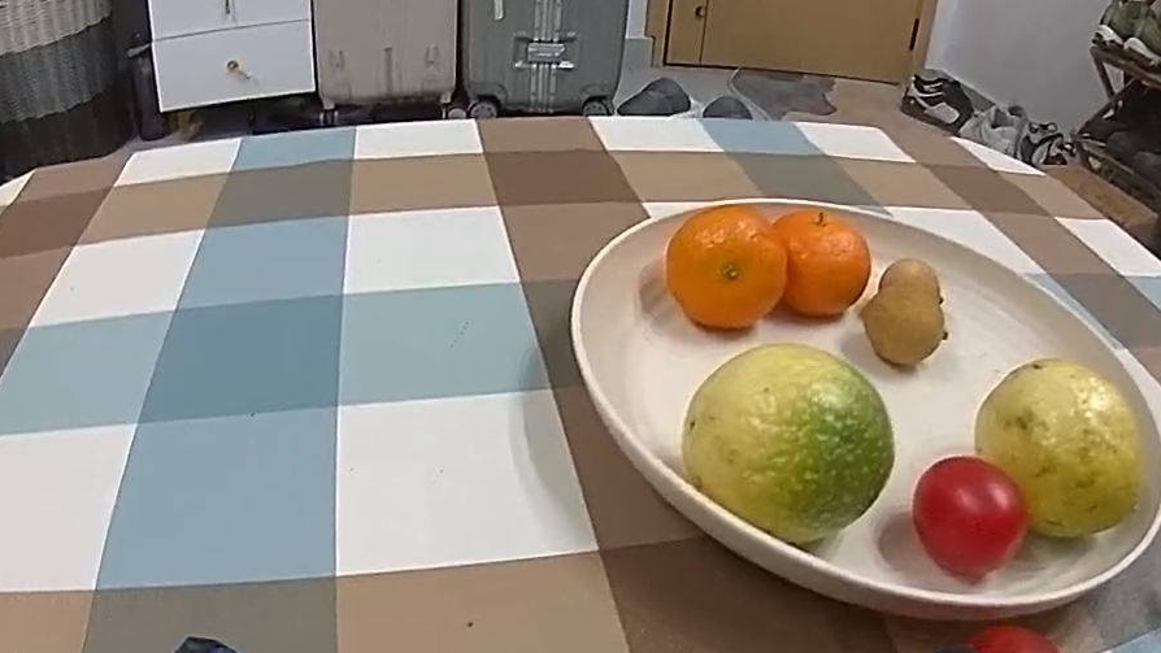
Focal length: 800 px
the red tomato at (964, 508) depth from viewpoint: 222 millimeters
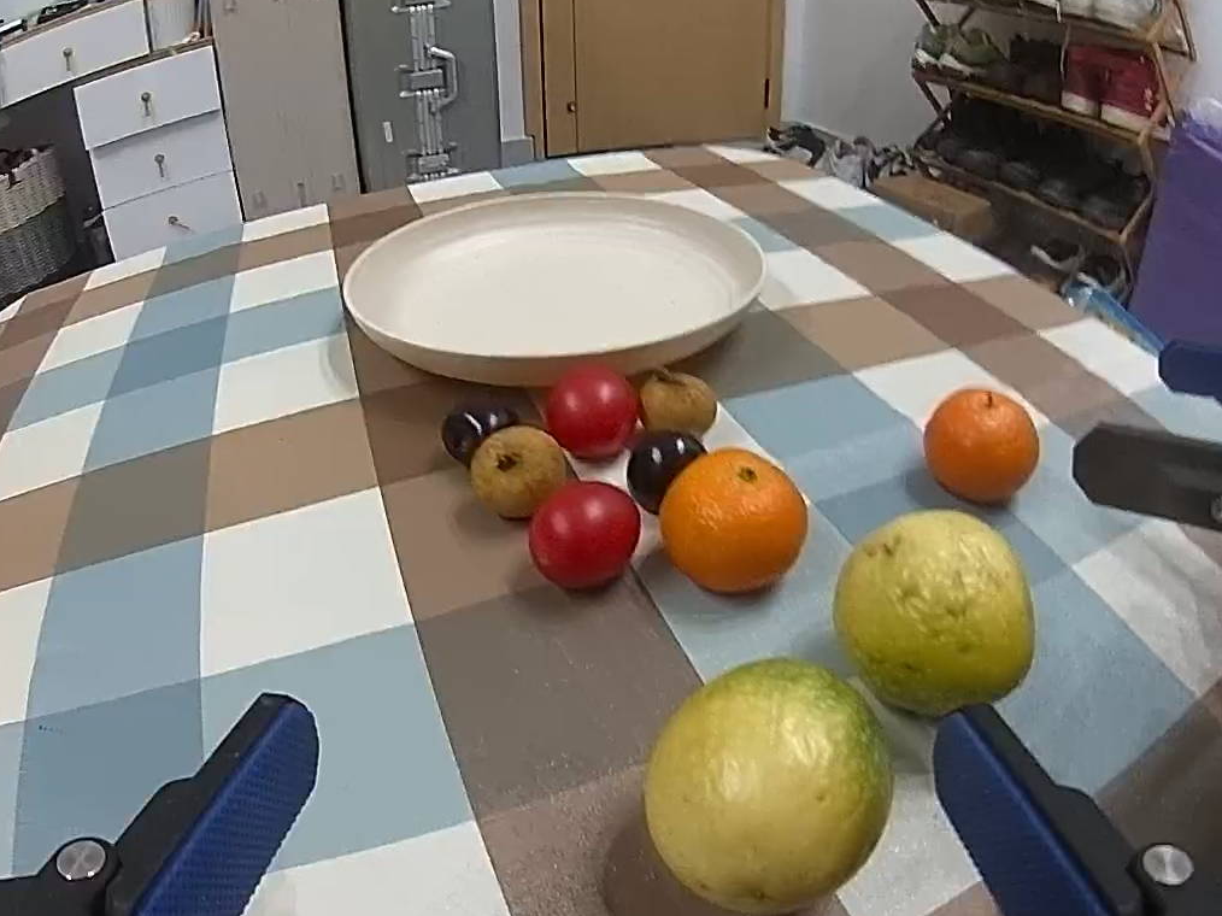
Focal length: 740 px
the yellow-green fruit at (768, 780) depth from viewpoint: 142 millimeters
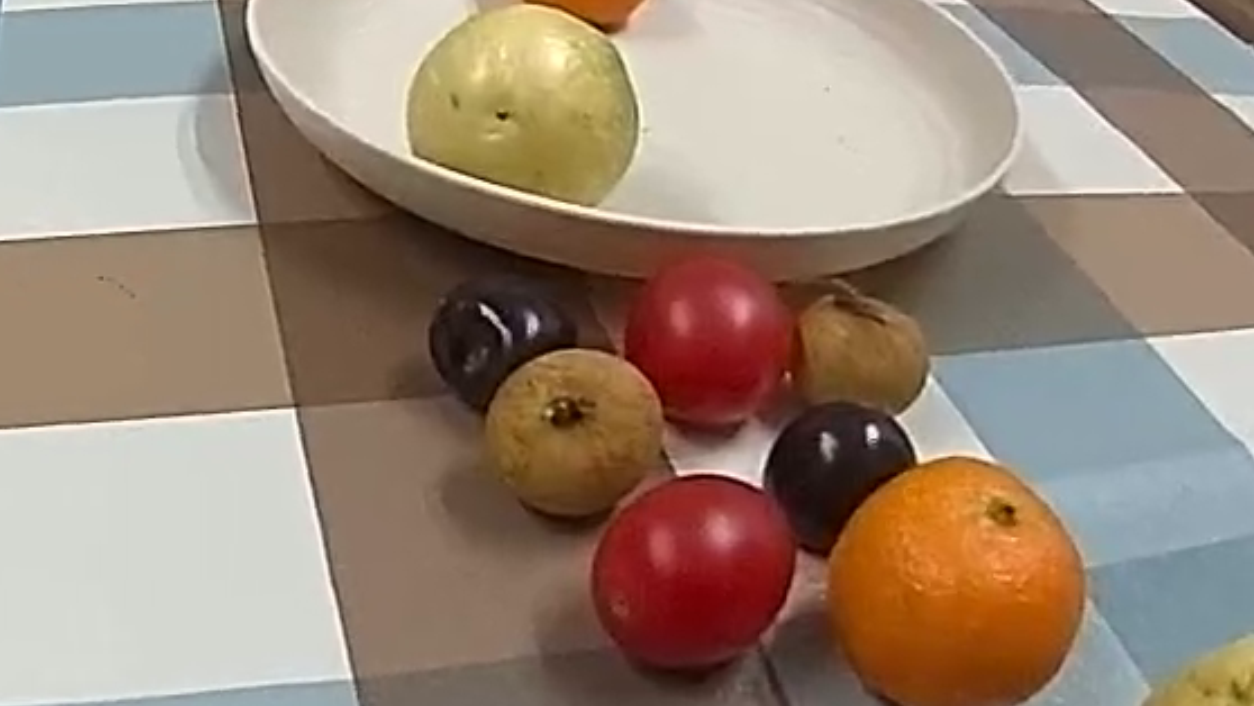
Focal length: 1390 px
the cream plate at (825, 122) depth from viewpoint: 439 millimeters
